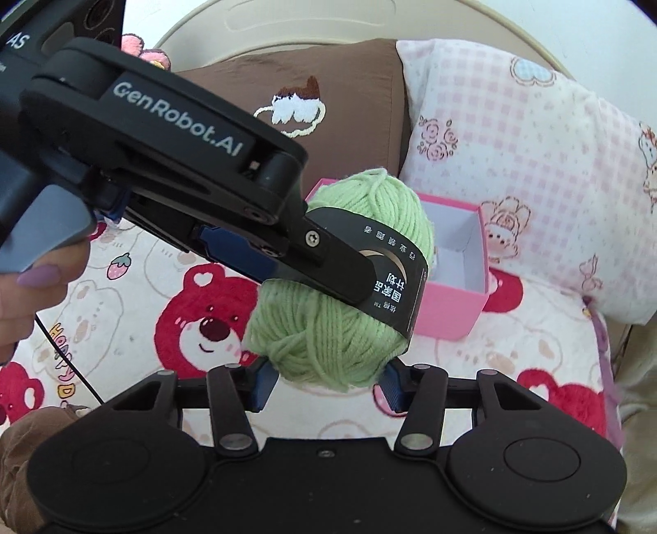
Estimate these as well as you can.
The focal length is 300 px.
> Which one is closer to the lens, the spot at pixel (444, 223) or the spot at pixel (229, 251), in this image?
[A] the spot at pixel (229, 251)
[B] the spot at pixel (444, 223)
A
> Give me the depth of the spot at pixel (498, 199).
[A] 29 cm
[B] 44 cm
B
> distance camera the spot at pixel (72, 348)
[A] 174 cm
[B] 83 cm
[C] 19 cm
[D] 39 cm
D
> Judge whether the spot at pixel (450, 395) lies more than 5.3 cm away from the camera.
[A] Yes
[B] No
A
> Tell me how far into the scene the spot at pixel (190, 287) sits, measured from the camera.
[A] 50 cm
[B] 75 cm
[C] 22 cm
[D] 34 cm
A
